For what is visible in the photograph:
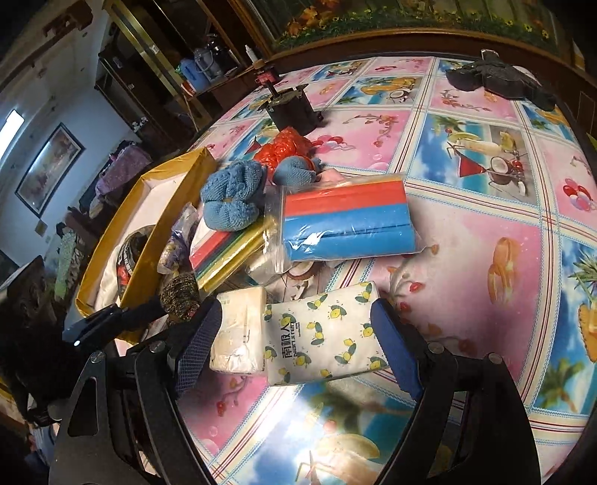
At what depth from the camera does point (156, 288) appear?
0.25 meters

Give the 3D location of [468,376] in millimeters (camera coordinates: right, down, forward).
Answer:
(62, 47, 54)

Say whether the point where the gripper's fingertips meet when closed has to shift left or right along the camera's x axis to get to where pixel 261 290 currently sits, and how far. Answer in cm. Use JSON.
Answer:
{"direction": "left", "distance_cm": 2.4}

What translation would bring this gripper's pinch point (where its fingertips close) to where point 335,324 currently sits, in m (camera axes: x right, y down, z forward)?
(0.021, 0.008, -0.009)

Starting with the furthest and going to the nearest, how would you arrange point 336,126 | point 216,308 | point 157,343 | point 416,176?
point 336,126 > point 416,176 > point 216,308 > point 157,343

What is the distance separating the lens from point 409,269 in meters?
0.14

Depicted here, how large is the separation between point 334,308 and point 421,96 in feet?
1.02

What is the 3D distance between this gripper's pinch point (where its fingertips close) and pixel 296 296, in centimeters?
3.9

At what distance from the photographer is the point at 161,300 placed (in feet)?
0.55

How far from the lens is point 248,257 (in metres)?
0.17

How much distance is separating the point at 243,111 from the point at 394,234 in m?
0.52

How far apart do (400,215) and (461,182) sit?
95mm

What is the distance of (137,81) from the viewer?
233.7 cm

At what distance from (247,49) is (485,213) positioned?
5.680ft

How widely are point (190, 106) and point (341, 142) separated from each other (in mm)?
2357

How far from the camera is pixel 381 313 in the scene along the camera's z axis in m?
0.10

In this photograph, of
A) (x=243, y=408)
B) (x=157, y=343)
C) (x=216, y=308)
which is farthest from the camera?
(x=243, y=408)

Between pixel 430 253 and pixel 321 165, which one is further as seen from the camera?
pixel 321 165

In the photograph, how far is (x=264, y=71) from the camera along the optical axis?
502 millimetres

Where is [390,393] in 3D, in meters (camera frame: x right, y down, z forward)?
(0.055, 0.087, 0.105)

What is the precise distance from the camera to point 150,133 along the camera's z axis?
3.29 metres

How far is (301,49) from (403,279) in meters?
1.45

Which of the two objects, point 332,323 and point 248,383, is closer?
point 332,323

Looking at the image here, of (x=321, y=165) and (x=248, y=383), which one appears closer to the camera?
(x=248, y=383)

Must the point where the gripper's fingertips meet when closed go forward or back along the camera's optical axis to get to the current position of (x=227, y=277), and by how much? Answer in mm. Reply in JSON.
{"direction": "forward", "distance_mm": 42}

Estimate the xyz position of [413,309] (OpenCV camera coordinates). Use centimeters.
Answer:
(7.4, 4.1, 12.7)

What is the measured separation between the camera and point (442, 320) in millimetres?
114
